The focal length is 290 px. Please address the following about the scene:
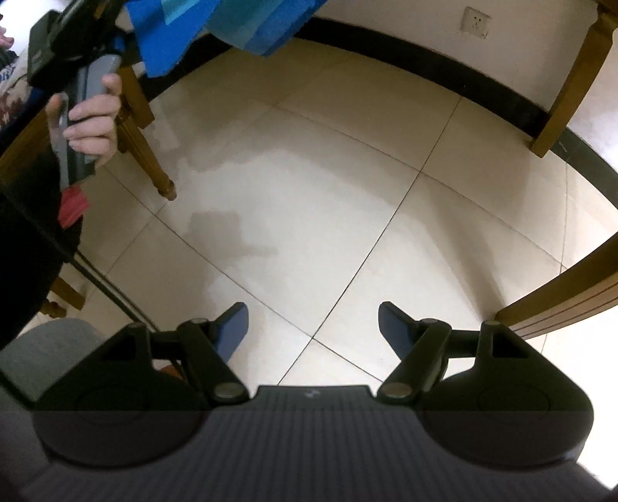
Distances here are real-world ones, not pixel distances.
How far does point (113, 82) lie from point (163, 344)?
0.214m

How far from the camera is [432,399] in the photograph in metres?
0.056

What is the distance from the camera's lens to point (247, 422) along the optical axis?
0.050 meters

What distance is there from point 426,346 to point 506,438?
44 mm

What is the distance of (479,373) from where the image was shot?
62 mm

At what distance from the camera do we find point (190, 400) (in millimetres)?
55

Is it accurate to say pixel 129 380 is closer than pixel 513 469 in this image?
No

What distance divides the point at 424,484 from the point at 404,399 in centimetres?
2.5

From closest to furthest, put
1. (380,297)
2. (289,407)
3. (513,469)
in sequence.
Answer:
(513,469)
(289,407)
(380,297)

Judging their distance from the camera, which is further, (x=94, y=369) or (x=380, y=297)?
(x=380, y=297)

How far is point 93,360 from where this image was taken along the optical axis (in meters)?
0.062

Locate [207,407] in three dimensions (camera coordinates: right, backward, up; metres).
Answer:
(-0.024, -0.055, -0.032)

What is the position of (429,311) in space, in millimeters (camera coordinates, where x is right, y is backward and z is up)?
(272, -639, -110)

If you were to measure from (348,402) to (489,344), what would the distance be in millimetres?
51

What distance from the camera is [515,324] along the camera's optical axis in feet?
1.723

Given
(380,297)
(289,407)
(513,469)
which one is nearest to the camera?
(513,469)

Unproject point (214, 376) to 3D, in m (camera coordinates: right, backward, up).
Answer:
(-0.026, -0.067, -0.029)

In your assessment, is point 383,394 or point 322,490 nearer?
point 322,490

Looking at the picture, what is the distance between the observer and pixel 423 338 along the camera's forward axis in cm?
8.7

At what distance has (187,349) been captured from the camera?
82 millimetres

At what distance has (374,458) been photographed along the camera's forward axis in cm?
4.1

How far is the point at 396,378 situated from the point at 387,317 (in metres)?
0.065

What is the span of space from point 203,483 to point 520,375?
7.6cm
